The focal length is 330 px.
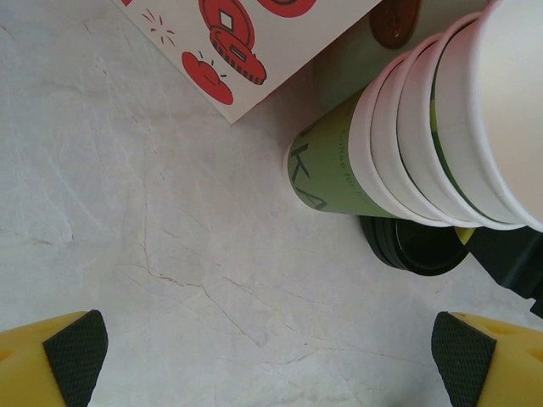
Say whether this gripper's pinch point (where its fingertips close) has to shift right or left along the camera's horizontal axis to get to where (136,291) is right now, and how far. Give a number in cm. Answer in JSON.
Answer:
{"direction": "left", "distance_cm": 8.0}

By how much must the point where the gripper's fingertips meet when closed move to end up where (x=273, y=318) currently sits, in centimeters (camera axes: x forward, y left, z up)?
(14.5, -0.4, -4.6)

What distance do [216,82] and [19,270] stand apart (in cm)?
15.4

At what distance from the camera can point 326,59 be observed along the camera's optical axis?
0.814ft

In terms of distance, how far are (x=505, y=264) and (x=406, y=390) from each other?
0.479 feet

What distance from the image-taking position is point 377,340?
0.275 m

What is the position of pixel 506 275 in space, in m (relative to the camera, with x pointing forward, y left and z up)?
(0.211, -0.153, -0.046)

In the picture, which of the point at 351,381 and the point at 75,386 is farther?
the point at 351,381

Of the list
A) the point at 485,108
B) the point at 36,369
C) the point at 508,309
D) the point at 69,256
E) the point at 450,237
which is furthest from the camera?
the point at 508,309

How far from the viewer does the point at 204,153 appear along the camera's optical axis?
22.5cm

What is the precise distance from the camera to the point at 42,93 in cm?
18.8

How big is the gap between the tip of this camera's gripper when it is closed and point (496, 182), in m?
0.081

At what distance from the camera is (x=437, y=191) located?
0.396 ft

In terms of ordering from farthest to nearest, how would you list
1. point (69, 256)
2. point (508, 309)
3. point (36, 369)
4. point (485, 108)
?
point (508, 309)
point (69, 256)
point (485, 108)
point (36, 369)

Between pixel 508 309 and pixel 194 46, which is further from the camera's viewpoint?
pixel 508 309

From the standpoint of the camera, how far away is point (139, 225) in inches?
8.06

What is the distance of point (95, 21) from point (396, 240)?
244mm

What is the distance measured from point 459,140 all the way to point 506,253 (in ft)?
0.503

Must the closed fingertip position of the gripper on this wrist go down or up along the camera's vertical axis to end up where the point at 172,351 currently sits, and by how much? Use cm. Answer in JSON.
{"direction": "down", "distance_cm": 5.7}

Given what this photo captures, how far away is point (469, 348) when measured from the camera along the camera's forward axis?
7.9 cm

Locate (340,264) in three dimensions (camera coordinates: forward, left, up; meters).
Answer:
(0.265, -0.059, -0.048)

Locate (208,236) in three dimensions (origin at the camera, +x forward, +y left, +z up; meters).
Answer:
(0.222, 0.039, -0.021)

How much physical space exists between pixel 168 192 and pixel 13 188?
0.082 metres

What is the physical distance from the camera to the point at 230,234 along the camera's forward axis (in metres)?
0.229

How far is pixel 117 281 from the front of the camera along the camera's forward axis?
7.77 inches

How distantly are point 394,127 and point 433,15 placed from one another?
90 millimetres

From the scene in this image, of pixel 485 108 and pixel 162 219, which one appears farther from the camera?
pixel 162 219
